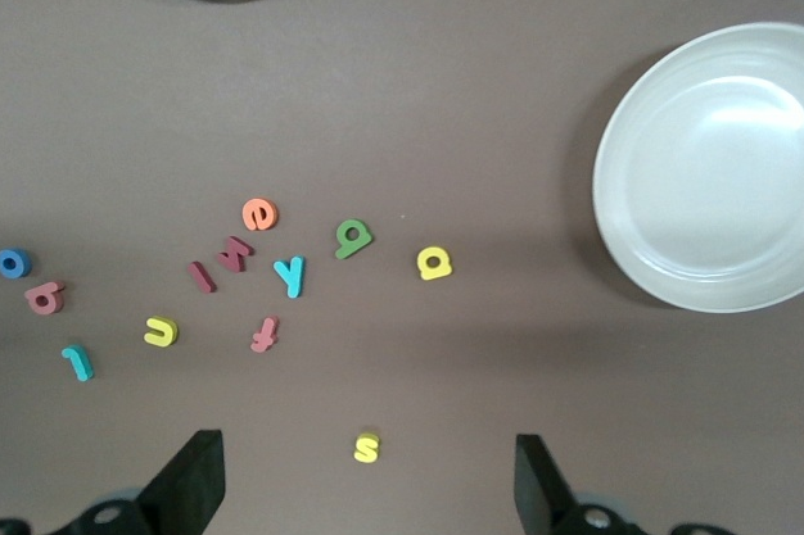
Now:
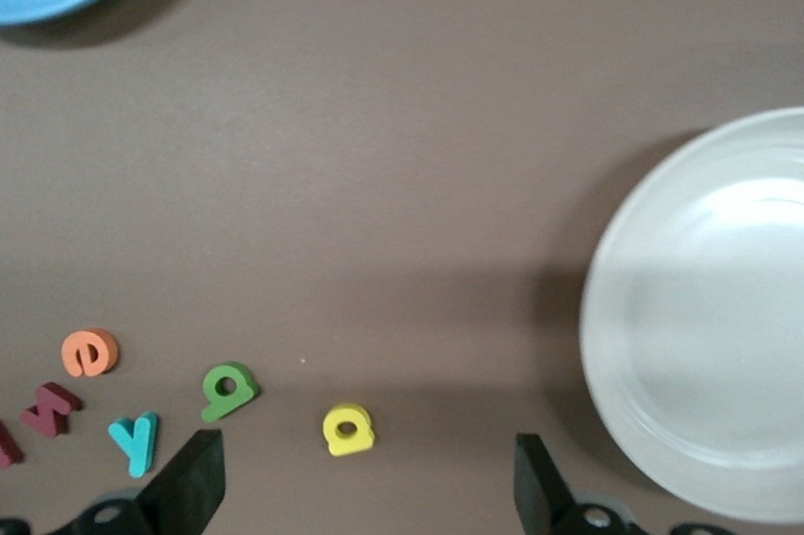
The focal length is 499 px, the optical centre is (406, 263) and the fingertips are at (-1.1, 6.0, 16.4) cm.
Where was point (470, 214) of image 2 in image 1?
[518, 110]
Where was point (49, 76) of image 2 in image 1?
[228, 22]
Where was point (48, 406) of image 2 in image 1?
[234, 250]
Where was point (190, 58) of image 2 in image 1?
[323, 5]
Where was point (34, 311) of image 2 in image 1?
[222, 186]
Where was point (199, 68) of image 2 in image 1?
[330, 12]
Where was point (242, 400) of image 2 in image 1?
[362, 244]
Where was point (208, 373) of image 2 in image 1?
[340, 225]
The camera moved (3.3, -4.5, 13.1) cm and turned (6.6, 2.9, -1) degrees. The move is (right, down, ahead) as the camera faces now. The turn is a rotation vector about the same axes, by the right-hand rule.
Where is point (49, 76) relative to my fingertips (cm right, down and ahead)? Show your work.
In image 1: (228, 22)
Lens distortion: small
Without the rotation = (228, 22) rotated by (-6.6, -2.9, 1) degrees = (212, 83)
Disparity in x = 212 - 49 = 163 px
Pixels from centre = 212 - 406 = -194 px
Depth = (focal length × move right - pixels from centre × move ahead) / disparity = (499 × 3.3 - (-194) × 13.1) / 163 = (1646.7 - (-2541.4)) / 163 = 4188.1 / 163 = 25.7 cm
Right of the camera ≈ -18.7 cm
Down from the camera ≈ -9.8 cm
Offset = (right, down, depth) - fingertips = (-18.7, -9.8, 25.7) - (-1.1, 6.0, 16.4) = (-17.6, -15.8, 9.3) cm
Is that point where the fingertips would close? no
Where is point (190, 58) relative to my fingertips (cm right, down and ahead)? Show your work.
In image 1: (323, 5)
Lens distortion: small
Without the rotation = (323, 5) rotated by (-6.6, -2.9, 1) degrees = (306, 71)
Disparity in x = 306 - 190 = 116 px
Pixels from centre = 306 - 406 = -100 px
Depth = (focal length × move right - pixels from centre × move ahead) / disparity = (499 × 3.3 - (-100) × 13.1) / 116 = (1646.7 - (-1310)) / 116 = 2956.7 / 116 = 25.5 cm
Right of the camera ≈ -11.2 cm
Down from the camera ≈ -10.6 cm
Offset = (right, down, depth) - fingertips = (-11.2, -10.6, 25.5) - (-1.1, 6.0, 16.4) = (-10.1, -16.6, 9.1) cm
Is that point where the fingertips would close? no
